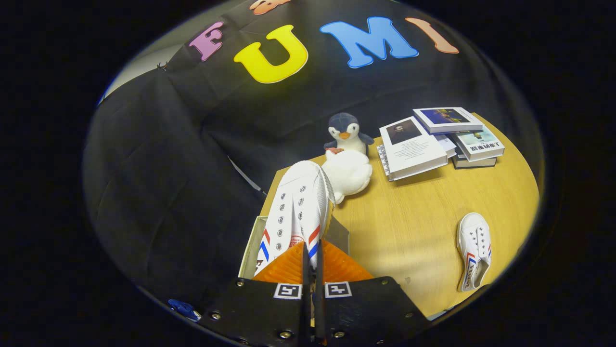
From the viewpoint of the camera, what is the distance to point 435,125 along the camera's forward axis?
34.7 cm

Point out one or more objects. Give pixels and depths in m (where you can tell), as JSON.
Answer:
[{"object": "wooden table", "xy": [414, 217], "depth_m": 0.337}, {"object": "white plush toy", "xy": [349, 174], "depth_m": 0.449}, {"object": "penguin plush", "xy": [345, 132], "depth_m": 0.485}, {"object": "white canvas shoe", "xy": [297, 207]}, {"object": "open storage box", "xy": [250, 243], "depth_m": 0.315}]

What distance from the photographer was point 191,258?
23.31 inches

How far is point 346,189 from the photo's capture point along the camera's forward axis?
0.462m

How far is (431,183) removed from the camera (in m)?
0.363

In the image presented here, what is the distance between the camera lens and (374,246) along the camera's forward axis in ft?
1.131

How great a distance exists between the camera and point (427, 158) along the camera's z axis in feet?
1.088

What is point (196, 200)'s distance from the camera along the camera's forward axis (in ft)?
2.380

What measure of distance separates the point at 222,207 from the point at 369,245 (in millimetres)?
864

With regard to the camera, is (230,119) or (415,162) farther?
(230,119)

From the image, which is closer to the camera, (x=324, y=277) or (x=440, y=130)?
(x=324, y=277)

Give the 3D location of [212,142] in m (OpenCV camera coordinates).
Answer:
(-0.641, -0.270, 0.843)

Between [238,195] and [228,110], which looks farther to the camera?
[238,195]

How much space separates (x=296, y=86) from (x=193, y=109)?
694 millimetres

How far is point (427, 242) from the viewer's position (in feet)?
0.889

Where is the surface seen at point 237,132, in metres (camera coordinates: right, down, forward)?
(-0.441, -0.318, 0.826)

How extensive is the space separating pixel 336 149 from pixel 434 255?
0.468 m

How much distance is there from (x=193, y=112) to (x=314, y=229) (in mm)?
1096
